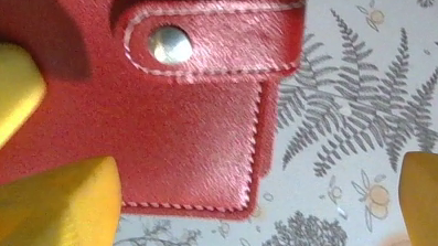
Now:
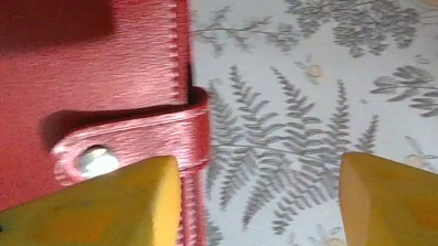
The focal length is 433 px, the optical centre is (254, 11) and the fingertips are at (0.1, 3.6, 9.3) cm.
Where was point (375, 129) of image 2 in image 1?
[436, 82]
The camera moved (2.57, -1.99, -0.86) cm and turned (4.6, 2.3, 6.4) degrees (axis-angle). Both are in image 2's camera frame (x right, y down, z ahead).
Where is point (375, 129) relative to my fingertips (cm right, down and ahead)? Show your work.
Same point in image 1: (436, 82)
Lens distortion: small
Without the rotation = (436, 82) rotated by (-4.6, -2.3, -6.4) degrees = (427, 97)
Shift in x = 427 - 375 = 52 px
Pixels from centre = 427 - 254 = 173 px
Depth = (focal length * move right - pixels from centre * move ahead) / shift = (433 * 2.57 - 173 * (-0.86)) / 52 = (1112.81 - (-148.78)) / 52 = 1261.59 / 52 = 24.3 cm
Right of the camera = (x - centre x) * depth / focal length = (375 - 254) * 24.3 / 433 = 6.8 cm
Down from the camera = (y - centre y) * depth / focal length = (129 - 11) * 24.3 / 433 = 6.6 cm
From the fingertips = (right, down, depth) - fingertips = (6.8, 6.6, 24.3) - (0.1, 3.6, 9.3) = (6.7, 3.0, 15.0) cm
Between the fingers? no
